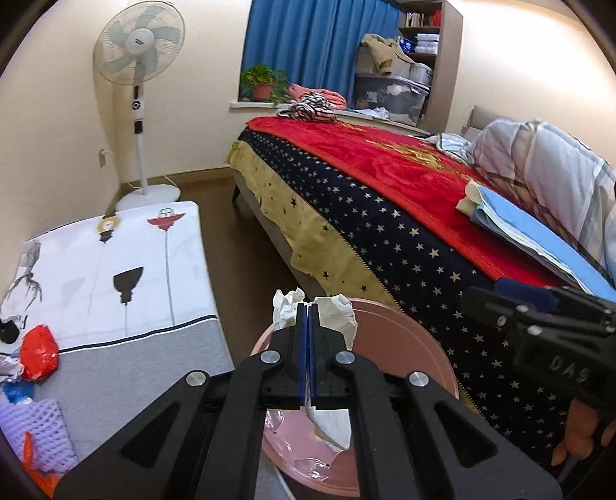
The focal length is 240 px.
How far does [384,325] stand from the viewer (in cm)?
31.0

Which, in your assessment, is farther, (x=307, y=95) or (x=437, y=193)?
(x=307, y=95)

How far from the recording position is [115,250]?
304mm

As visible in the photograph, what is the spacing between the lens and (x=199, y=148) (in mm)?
1245

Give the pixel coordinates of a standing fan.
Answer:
(140, 77)

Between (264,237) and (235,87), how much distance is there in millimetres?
952

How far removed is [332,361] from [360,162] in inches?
15.64

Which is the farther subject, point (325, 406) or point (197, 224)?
point (197, 224)

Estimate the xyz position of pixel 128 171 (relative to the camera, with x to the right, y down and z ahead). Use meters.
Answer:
(-1.094, -0.485, 1.062)

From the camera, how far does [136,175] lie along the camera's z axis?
1.116 m

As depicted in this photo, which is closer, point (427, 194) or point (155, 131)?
point (427, 194)

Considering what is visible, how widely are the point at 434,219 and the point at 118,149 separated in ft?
5.068

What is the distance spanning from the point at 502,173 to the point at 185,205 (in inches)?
34.46

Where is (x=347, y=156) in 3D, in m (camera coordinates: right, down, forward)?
(0.074, -0.187, 0.436)

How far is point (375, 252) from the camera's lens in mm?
333

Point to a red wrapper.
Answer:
(39, 352)

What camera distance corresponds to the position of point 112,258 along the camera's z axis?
290 millimetres

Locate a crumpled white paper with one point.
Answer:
[335,313]

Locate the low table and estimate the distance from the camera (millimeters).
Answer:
[127, 269], 280 millimeters

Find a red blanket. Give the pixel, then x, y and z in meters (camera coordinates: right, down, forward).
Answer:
[385,162], at (0.148, -0.175, 0.424)

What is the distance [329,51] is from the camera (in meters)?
1.662

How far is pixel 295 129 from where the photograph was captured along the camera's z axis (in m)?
0.631

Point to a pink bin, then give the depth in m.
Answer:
[407,346], 0.290 m
